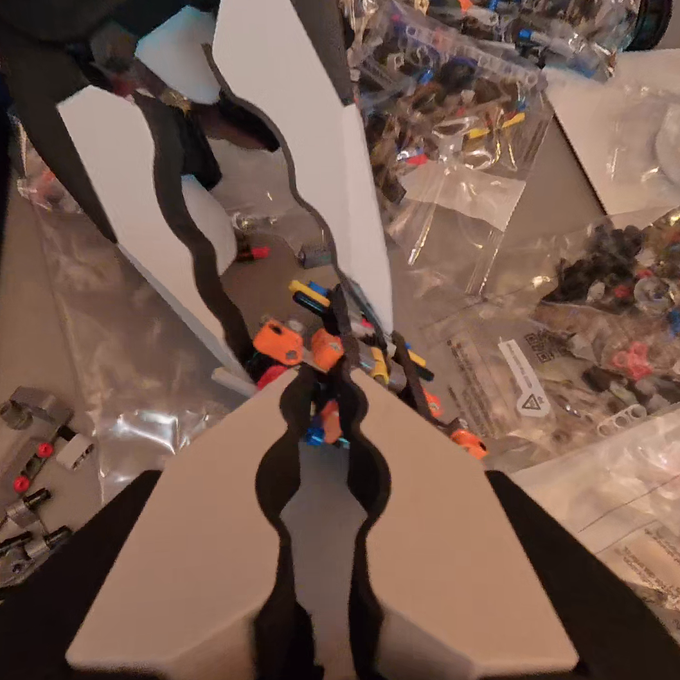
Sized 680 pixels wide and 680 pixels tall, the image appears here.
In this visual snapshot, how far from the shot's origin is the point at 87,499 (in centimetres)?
20.0

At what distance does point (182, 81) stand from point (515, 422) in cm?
18.1

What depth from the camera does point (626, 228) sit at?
0.292m

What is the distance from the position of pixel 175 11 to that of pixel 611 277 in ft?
0.707

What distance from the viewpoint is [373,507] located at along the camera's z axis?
94 mm

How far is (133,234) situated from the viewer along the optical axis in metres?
0.166

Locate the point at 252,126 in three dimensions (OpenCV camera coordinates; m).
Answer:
(-0.031, -0.071, 0.196)

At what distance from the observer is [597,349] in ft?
0.804

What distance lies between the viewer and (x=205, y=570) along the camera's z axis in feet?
0.229

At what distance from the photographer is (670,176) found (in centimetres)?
31.6

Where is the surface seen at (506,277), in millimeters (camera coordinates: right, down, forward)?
(84, -27, 275)

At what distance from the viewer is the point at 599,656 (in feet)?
0.195

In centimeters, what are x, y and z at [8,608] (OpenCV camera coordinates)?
(-4.5, 3.7, 6.3)

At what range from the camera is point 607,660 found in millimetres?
59
